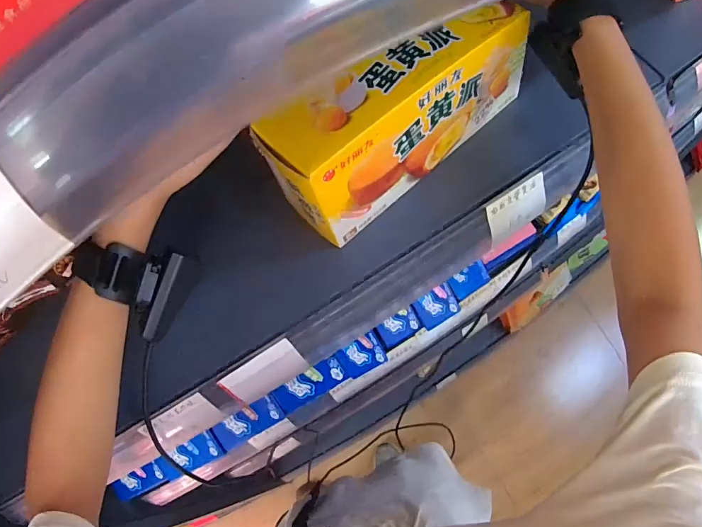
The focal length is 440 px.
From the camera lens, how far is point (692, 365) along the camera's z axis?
0.183m

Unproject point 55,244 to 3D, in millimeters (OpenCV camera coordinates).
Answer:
(-76, -6, 95)

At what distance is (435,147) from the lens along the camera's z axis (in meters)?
0.340

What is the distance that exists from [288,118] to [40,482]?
1.006 ft

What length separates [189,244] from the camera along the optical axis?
32.3 cm

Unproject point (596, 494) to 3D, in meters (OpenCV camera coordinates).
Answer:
(0.142, 0.125, 0.191)

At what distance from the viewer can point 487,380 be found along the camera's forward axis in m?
1.311

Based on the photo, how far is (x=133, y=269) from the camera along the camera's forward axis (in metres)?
0.260

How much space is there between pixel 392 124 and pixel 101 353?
0.240 metres

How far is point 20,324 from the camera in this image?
366 mm

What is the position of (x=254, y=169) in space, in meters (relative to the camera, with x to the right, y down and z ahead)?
(-0.076, -0.076, 0.337)

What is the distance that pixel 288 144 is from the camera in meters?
0.264

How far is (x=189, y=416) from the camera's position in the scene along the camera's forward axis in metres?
0.323

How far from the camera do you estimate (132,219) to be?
0.824ft
